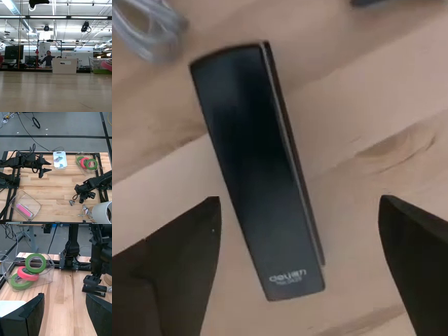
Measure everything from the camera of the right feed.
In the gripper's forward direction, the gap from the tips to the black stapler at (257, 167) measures 2.2cm.
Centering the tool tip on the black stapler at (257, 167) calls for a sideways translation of 1.6cm left.
